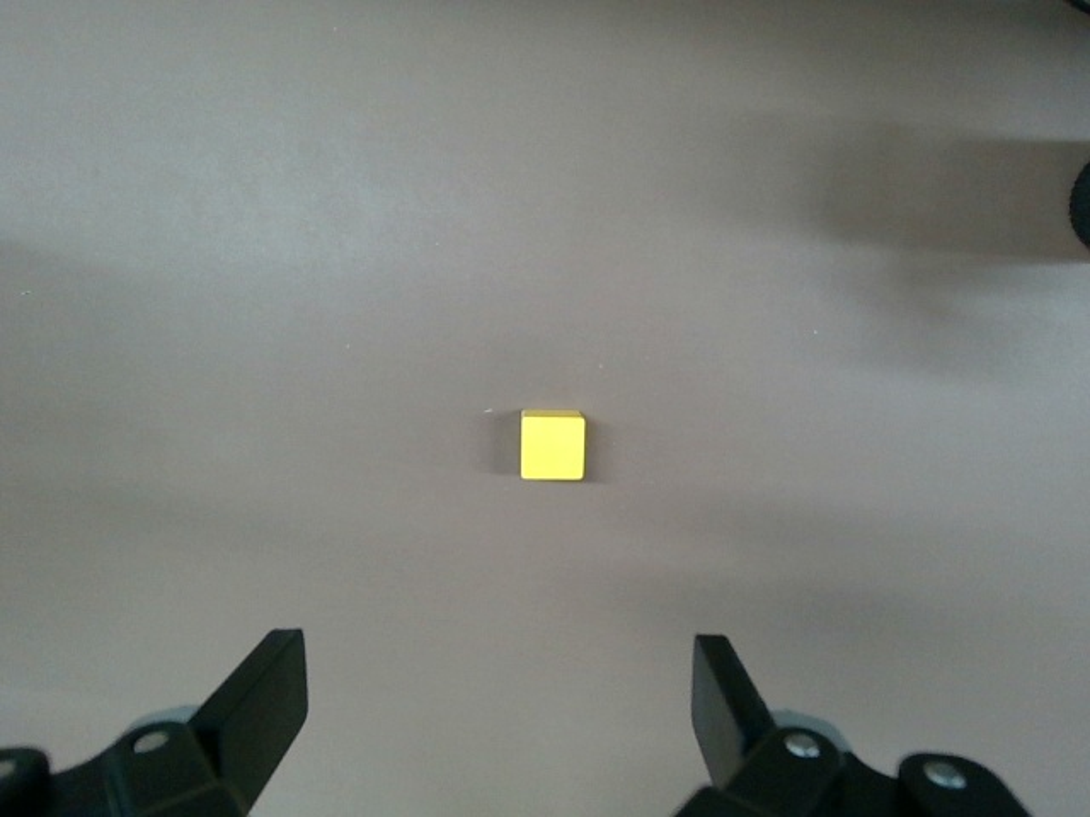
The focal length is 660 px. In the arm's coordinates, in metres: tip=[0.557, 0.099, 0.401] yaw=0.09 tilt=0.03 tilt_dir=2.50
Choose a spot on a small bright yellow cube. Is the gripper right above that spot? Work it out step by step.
Small bright yellow cube: at (554, 434)
Spot straight below the gripper: (542, 444)
Error right in the picture ≈ 0.010 m
Error up in the picture ≈ 0.007 m
Picture right, in the arm's axes = (cos(yaw), sin(yaw)) = (cos(0.09), sin(0.09)) = (0.996, 0.090)
Picture up, in the arm's axes = (-sin(yaw), cos(yaw)) = (-0.090, 0.996)
Move = error right * picture right + error up * picture up = 0.010 * (0.996, 0.090) + 0.007 * (-0.090, 0.996) = (0.009, 0.008) m
Target = tip + move = (0.557, 0.099) + (0.009, 0.008) = (0.566, 0.107) m
Distance to move = sqrt(0.009^2 + 0.008^2) = 0.012 m
Lined up (within 0.02 m)? 0.012 < 0.02, so yes
